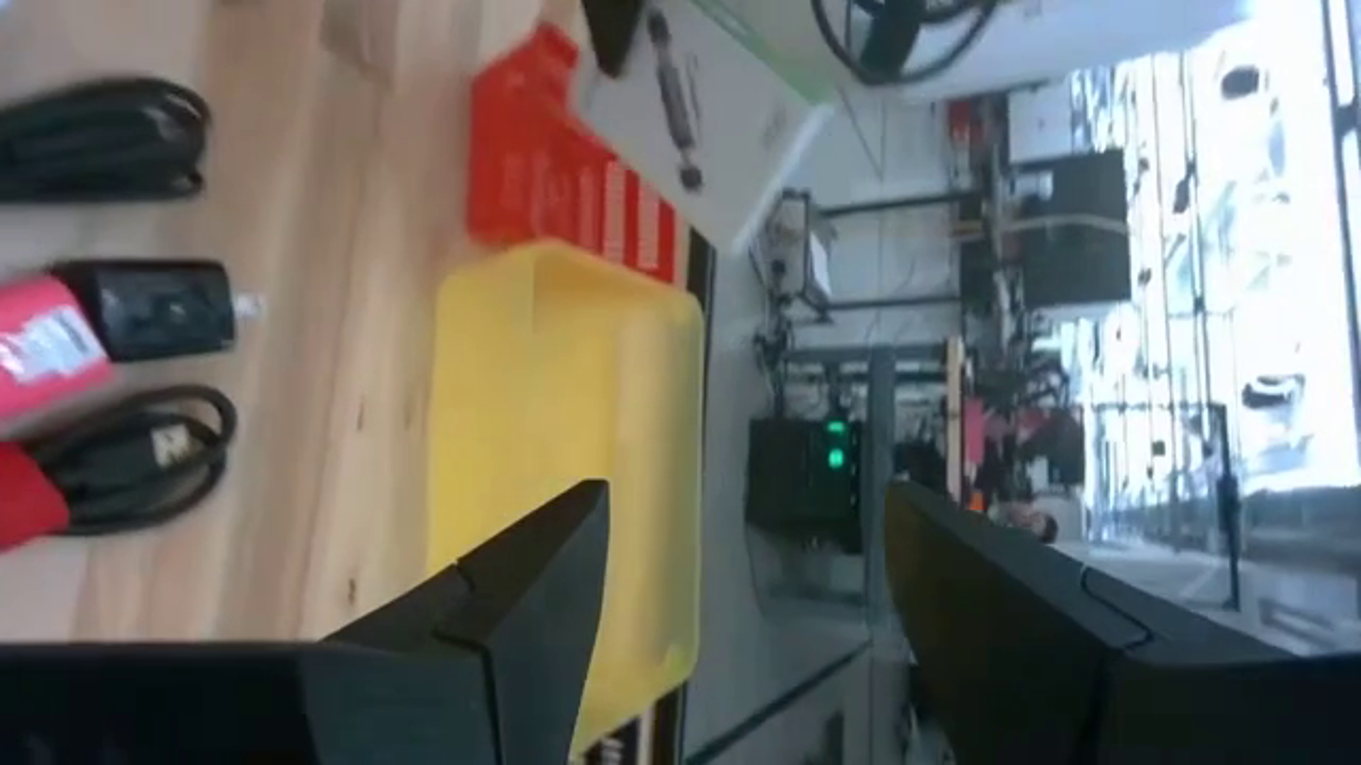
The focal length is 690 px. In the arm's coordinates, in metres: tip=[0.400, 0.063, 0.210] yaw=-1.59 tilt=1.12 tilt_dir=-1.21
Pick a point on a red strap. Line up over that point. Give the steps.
Red strap: at (35, 513)
Going straight down, the gripper lands at: (102, 440)
Offset right in the image ≈ -0.018 m
Offset up in the image ≈ -0.018 m
Image right, in the arm's axes = (cos(yaw), sin(yaw)) = (cos(-1.59), sin(-1.59)) = (-0.019, -1.000)
Image up, in the arm's axes = (-sin(yaw), cos(yaw)) = (1.000, -0.019)
Move = offset right × image right + offset up × image up = -0.018 × (-0.019, -1.000) + (-0.018) × (1.000, -0.019) = (-0.018, 0.018) m
Goal = tip + move = (0.400, 0.063) + (-0.018, 0.018) = (0.382, 0.081) m
Length of the move = √((-0.018)² + 0.018²) = 0.025 m
Lined up before moving (within 0.02 m)? 0.025 ≥ 0.02, so no
